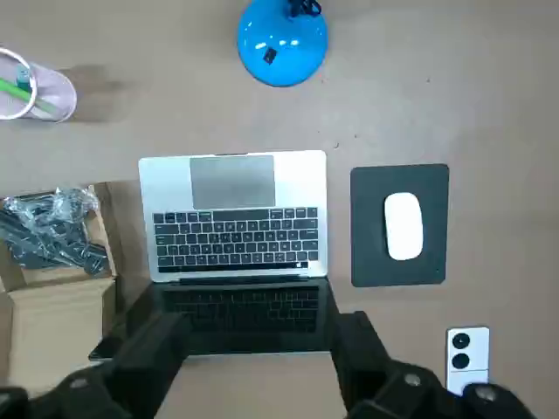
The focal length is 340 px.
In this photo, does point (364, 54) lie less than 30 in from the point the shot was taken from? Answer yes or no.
Yes
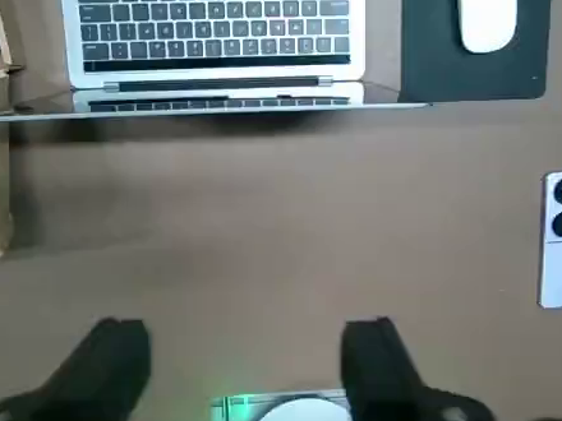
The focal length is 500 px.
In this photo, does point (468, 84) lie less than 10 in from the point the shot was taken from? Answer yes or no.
No
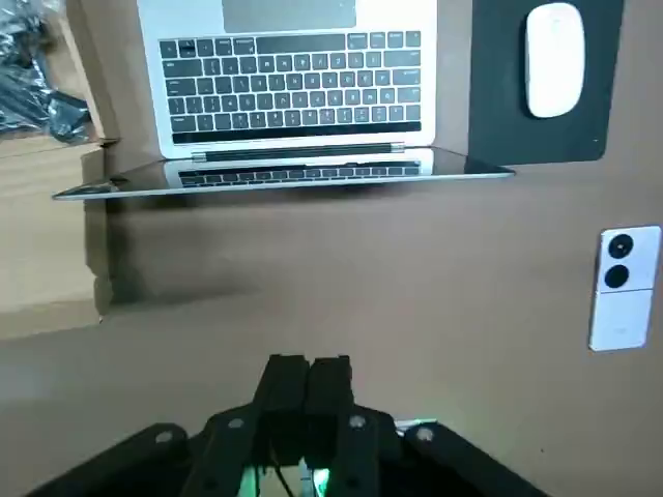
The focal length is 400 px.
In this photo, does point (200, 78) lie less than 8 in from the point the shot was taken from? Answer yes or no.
No
